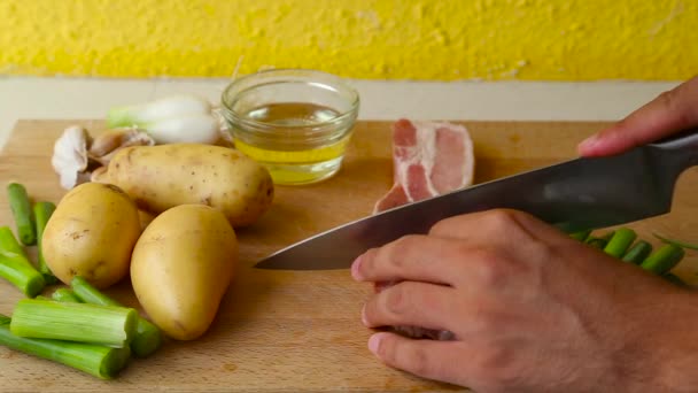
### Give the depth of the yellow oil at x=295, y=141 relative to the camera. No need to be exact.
92 cm

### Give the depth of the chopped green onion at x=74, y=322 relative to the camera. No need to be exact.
75 cm

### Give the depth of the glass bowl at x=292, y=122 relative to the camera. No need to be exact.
96 cm

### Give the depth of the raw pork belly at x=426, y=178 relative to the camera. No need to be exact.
90 cm

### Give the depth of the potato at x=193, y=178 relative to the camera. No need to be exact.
85 cm

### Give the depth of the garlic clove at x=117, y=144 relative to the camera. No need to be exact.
92 cm

